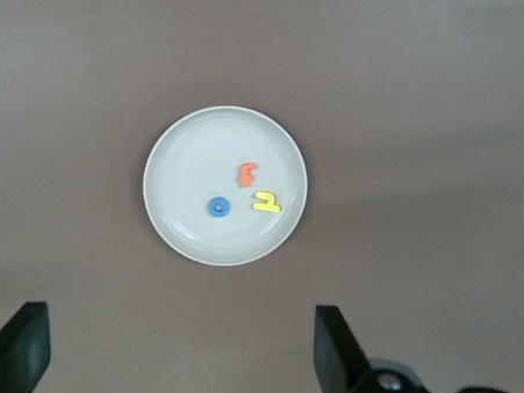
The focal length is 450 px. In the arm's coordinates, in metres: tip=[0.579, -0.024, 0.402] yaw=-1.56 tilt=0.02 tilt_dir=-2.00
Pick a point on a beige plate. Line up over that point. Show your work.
Beige plate: pixel (190, 161)
Where the gripper would land: (199, 159)
Error right in the image ~ -0.011 m
Error up in the image ~ -0.003 m
Image right, in the arm's axes = (cos(yaw), sin(yaw)) = (cos(-1.56), sin(-1.56)) = (0.011, -1.000)
Image up, in the arm's axes = (-sin(yaw), cos(yaw)) = (1.000, 0.011)
Move = error right * image right + error up * image up = -0.011 * (0.011, -1.000) + (-0.003) * (1.000, 0.011) = (-0.003, 0.011) m
Target = tip + move = (0.579, -0.024) + (-0.003, 0.011) = (0.576, -0.013) m
Length of the move = sqrt((-0.003)**2 + 0.011**2) = 0.011 m
Lined up before the move (within 0.02 m)? 0.011 < 0.02, so yes
